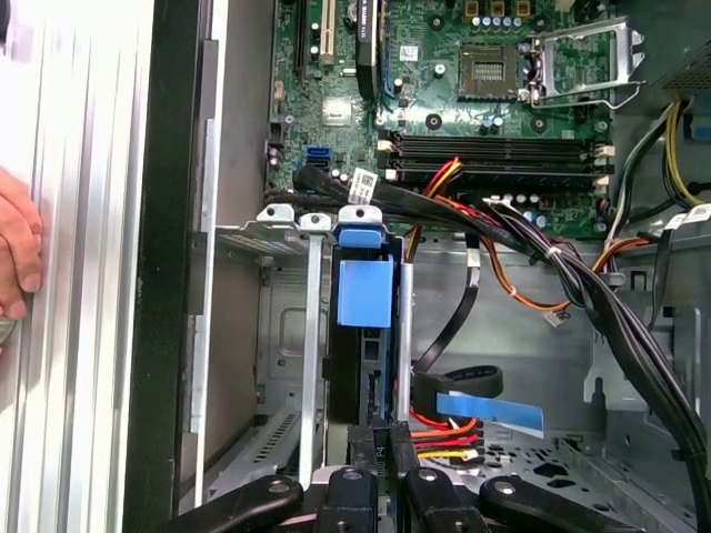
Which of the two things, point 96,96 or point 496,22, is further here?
point 96,96

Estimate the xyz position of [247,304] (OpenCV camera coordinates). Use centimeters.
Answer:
(-7.2, 2.3, 29.9)

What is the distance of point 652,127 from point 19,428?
530 millimetres

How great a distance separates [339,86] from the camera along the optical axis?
0.322 m

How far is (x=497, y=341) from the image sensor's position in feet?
1.067

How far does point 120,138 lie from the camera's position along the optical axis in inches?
13.75

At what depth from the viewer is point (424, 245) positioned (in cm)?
32.5

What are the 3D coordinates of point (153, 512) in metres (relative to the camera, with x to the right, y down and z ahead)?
(-0.073, 0.088, 0.159)

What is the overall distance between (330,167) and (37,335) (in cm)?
26.8

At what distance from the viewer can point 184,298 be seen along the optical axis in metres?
0.164

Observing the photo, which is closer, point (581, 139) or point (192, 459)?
point (192, 459)

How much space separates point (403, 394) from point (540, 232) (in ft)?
0.433

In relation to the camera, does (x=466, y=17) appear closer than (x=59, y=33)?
Yes

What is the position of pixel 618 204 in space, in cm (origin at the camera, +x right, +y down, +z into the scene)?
(18.3, -4.6, 30.2)

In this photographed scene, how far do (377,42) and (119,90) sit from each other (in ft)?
0.738

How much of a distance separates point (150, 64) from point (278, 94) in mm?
164

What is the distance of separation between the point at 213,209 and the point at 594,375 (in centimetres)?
23.5

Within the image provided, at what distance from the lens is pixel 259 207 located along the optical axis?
12.33 inches

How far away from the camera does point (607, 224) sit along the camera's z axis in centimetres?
30.7

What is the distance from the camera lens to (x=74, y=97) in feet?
1.159

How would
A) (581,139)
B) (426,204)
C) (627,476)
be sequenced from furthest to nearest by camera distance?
(581,139) > (627,476) > (426,204)

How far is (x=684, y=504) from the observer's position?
0.735ft

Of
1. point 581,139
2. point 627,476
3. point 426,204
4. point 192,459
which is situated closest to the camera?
point 192,459
